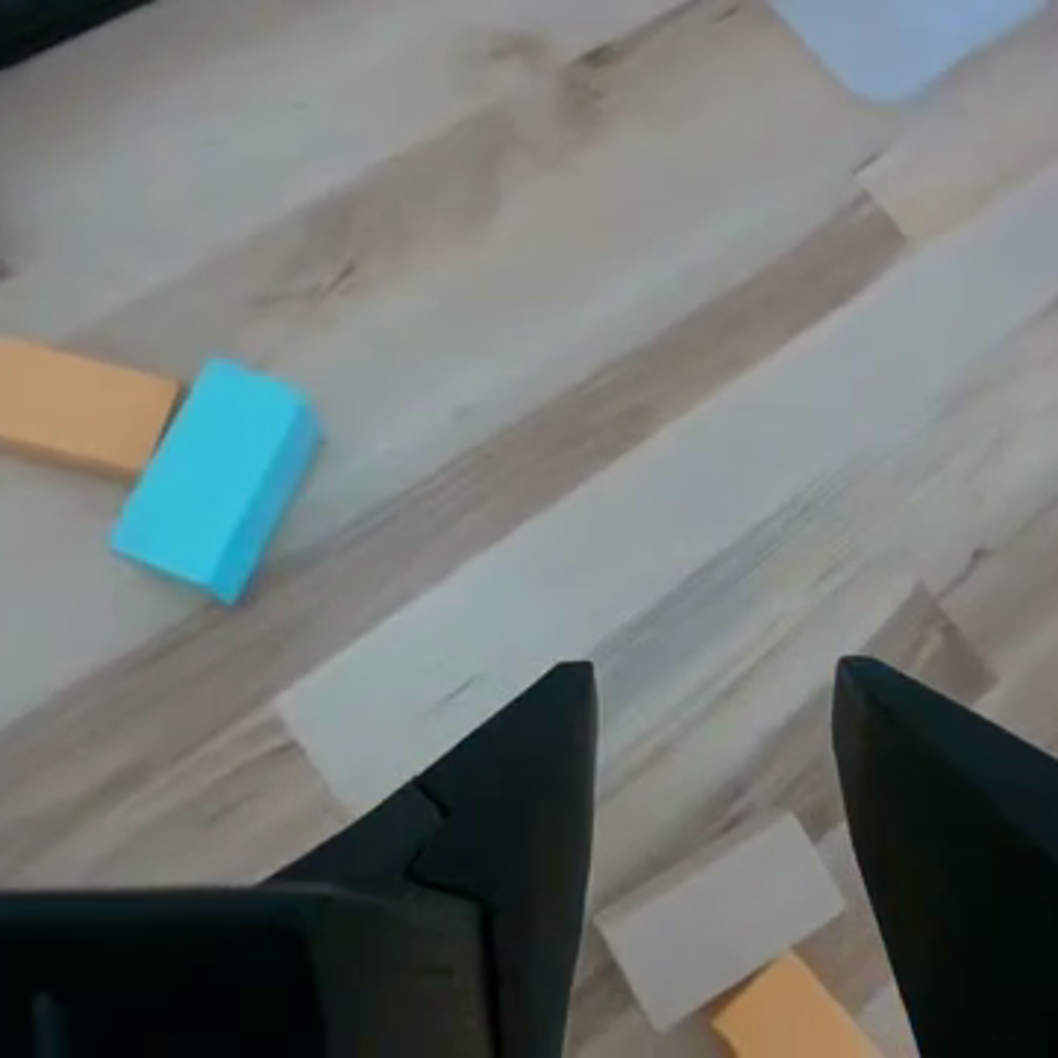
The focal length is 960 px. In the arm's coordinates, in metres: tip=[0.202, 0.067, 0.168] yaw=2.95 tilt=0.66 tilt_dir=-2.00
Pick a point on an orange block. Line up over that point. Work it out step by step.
Orange block: pixel (72, 409)
Going straight down, the gripper lands at: (553, 775)
Offset right in the image ≈ -0.143 m
Offset up in the image ≈ 0.100 m
Image right, in the arm's axes = (cos(yaw), sin(yaw)) = (cos(2.95), sin(2.95)) = (-0.982, 0.190)
Image up, in the arm's axes = (-sin(yaw), cos(yaw)) = (-0.190, -0.982)
Move = offset right * image right + offset up * image up = -0.143 * (-0.982, 0.190) + 0.100 * (-0.190, -0.982) = (0.121, -0.125) m
Goal = tip + move = (0.202, 0.067) + (0.121, -0.125) = (0.323, -0.058) m
Length of the move = sqrt(0.121^2 + (-0.125)^2) = 0.174 m
Lined up to begin with (within 0.02 m)? 0.174 >= 0.02, so no
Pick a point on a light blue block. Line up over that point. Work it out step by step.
Light blue block: pixel (221, 480)
Going straight down, the gripper lands at: (553, 775)
Offset right in the image ≈ -0.095 m
Offset up in the image ≈ 0.075 m
Image right, in the arm's axes = (cos(yaw), sin(yaw)) = (cos(2.95), sin(2.95)) = (-0.982, 0.190)
Image up, in the arm's axes = (-sin(yaw), cos(yaw)) = (-0.190, -0.982)
Move = offset right * image right + offset up * image up = -0.095 * (-0.982, 0.190) + 0.075 * (-0.190, -0.982) = (0.079, -0.092) m
Goal = tip + move = (0.202, 0.067) + (0.079, -0.092) = (0.281, -0.025) m
Length of the move = sqrt(0.079^2 + (-0.092)^2) = 0.121 m
Lined up to begin with (within 0.02 m)? 0.121 >= 0.02, so no
